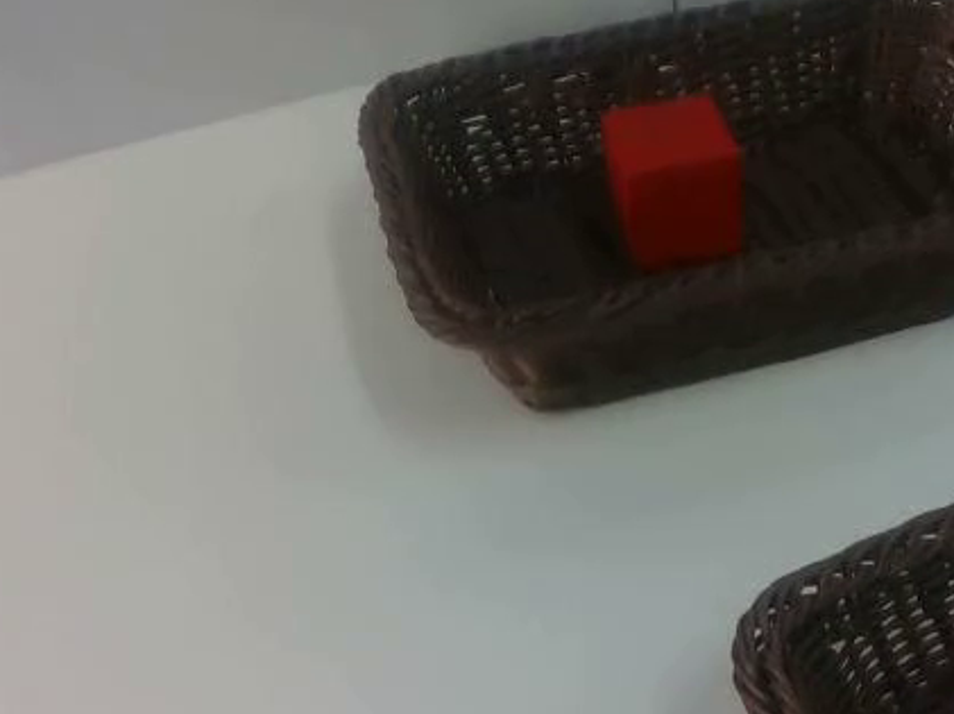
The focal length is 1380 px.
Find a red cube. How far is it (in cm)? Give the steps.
Location: (676, 162)
Endpoints: (613, 192), (741, 171)
Apparent size = √((741 - 613)² + (192 - 171)²) = 130 px
Physical size ≈ 5.3 cm
Depth = focal length × physical size / apparent size = 1380 × 5.3 / 130 = 56.3 cm
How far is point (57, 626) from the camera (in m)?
0.511
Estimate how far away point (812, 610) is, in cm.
42.8
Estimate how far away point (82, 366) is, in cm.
60.7
